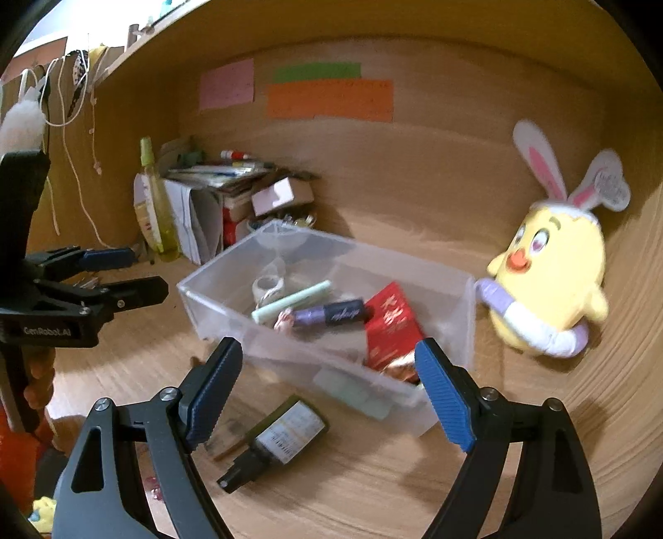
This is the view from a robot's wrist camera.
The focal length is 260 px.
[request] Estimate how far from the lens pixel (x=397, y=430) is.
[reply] About 7.2 in from the camera.
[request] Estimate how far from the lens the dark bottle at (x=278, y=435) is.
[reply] About 5.8 in from the camera.
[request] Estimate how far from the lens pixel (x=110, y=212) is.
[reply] About 14.4 in from the camera.
